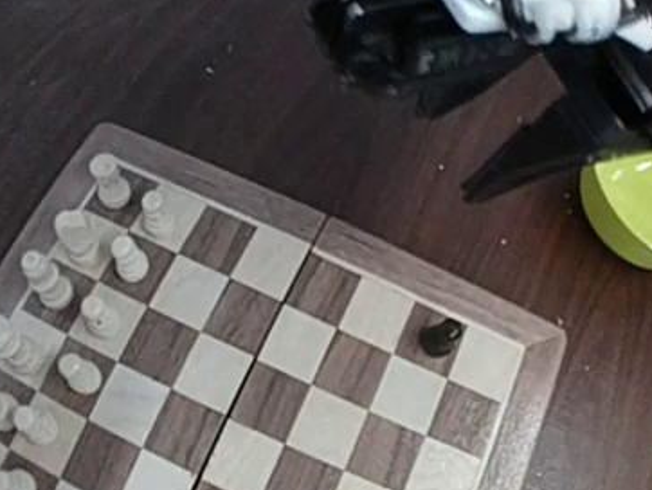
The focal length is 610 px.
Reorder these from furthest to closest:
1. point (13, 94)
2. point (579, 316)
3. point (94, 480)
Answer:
1. point (13, 94)
2. point (579, 316)
3. point (94, 480)

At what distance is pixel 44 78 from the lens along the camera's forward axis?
0.368 metres

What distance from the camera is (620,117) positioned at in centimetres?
17.5

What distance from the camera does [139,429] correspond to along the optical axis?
0.852ft

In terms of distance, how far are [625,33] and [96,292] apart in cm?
25.3

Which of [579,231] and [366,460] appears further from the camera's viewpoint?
[579,231]

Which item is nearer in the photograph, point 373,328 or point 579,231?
point 373,328

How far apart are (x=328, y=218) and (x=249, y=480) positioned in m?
0.137

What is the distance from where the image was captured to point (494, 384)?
0.287 metres

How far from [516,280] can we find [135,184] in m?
0.220

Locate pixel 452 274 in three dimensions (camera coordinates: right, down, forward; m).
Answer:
(0.072, 0.017, 0.338)

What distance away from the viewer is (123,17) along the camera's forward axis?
0.396m

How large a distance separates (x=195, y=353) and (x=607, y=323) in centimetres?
23.9

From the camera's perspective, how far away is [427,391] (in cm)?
28.2

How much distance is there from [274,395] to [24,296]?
0.137 m

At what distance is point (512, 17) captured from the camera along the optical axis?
0.127 meters

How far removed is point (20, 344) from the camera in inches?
9.97

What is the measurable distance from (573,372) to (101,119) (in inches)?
12.64

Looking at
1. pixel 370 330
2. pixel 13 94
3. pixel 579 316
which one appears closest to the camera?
pixel 370 330

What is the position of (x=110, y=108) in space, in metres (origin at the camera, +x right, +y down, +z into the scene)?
(-0.136, -0.087, 0.362)

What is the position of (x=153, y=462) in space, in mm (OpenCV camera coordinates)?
(-79, 95, 254)

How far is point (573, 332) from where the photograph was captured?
0.332 m
